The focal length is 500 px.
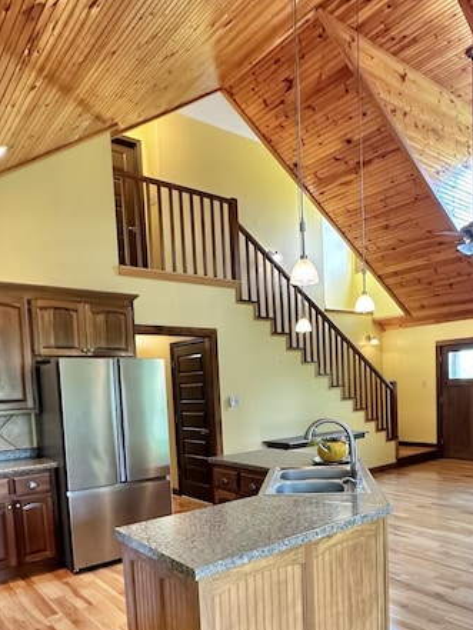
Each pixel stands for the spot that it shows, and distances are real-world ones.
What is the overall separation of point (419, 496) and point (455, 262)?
3.37 metres

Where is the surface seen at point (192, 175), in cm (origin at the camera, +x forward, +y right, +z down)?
(805, -61, -191)

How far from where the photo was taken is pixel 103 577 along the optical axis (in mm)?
3810

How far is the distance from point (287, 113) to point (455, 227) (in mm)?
2527

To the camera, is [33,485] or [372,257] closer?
[33,485]

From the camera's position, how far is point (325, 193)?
753cm

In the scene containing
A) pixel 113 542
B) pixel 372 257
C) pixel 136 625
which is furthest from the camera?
pixel 372 257

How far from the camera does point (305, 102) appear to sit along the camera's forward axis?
6596 mm

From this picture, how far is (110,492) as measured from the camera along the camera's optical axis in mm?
4216

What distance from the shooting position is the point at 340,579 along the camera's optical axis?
188 centimetres

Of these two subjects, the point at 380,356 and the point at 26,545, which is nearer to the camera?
the point at 26,545

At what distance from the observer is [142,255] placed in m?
6.59

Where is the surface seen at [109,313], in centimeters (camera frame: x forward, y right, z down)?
(507, -121, 5)

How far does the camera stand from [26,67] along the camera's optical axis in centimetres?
272

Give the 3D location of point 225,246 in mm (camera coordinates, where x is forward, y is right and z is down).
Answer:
(6605, -116, -759)

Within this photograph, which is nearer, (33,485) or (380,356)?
(33,485)

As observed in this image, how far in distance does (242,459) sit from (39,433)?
76.0 inches

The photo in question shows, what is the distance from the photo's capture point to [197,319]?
5.97m

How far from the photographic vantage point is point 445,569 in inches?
136

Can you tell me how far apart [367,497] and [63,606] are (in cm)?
246

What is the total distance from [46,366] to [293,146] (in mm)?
4637

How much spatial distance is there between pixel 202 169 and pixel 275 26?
11.2ft

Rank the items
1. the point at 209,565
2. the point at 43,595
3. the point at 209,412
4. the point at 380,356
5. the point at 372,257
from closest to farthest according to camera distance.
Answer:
the point at 209,565 → the point at 43,595 → the point at 209,412 → the point at 372,257 → the point at 380,356
